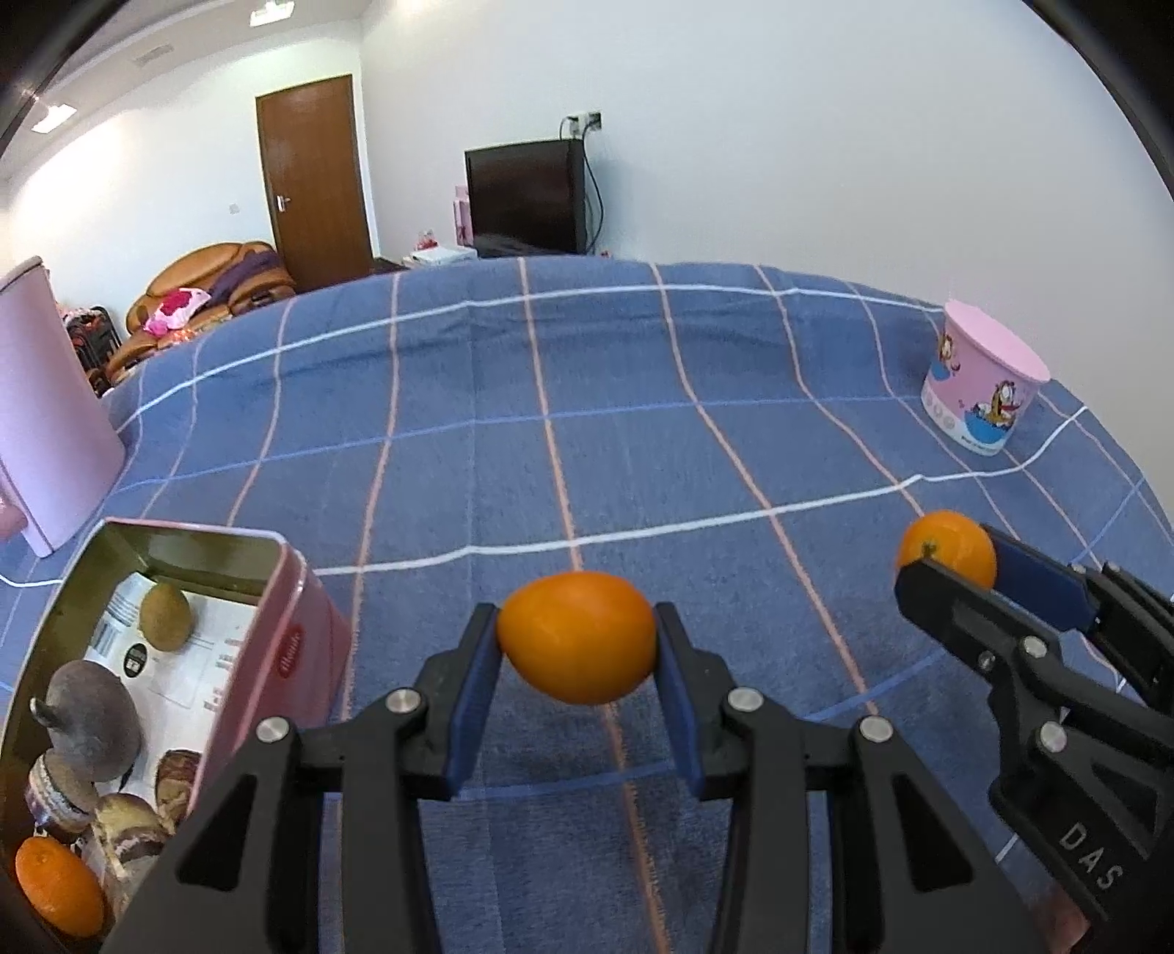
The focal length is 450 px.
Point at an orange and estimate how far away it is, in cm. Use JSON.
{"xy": [577, 634], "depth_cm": 9.6}
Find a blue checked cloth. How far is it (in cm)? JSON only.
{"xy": [723, 439], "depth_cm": 22.9}
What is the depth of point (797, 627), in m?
0.148
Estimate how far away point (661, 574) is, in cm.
16.7
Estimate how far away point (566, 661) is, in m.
0.095
